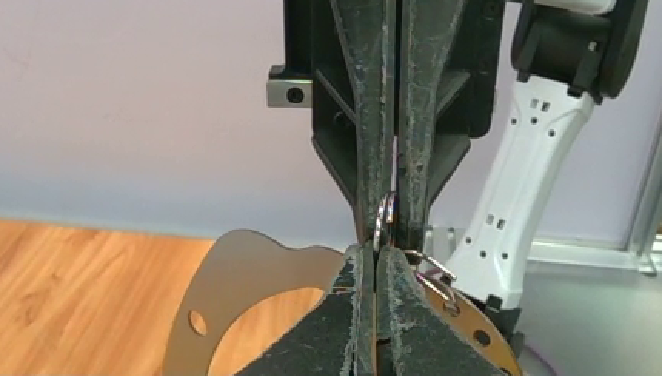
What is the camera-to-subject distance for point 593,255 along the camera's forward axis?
0.868 meters

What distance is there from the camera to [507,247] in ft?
1.798

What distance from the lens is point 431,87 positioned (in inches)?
6.62

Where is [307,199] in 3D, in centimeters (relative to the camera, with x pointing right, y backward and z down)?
(-3.1, -91.3, 1.6)

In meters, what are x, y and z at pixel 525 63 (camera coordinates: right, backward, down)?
(0.164, -0.548, -0.104)

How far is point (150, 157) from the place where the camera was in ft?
2.988

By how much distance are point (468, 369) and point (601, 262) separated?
849 mm

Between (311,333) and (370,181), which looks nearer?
(311,333)

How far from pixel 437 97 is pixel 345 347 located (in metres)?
0.100

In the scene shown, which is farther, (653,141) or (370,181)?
(653,141)

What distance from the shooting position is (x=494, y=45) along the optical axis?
21.3cm

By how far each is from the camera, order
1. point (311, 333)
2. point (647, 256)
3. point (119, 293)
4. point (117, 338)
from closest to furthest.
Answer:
1. point (311, 333)
2. point (117, 338)
3. point (119, 293)
4. point (647, 256)

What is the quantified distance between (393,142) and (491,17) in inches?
2.61

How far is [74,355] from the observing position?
705 millimetres

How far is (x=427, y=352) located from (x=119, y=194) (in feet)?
2.987

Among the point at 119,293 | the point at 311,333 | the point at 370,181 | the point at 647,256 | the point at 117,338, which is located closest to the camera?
the point at 311,333

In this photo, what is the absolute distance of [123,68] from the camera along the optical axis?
2.791 ft

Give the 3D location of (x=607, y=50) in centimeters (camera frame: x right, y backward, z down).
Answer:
(22.2, -51.7, -11.0)

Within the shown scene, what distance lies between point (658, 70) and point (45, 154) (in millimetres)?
797

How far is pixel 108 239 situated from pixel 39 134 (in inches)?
6.90

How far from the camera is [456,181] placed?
867 millimetres

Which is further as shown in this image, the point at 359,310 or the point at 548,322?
the point at 548,322

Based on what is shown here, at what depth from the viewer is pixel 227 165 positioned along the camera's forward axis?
2.958 feet
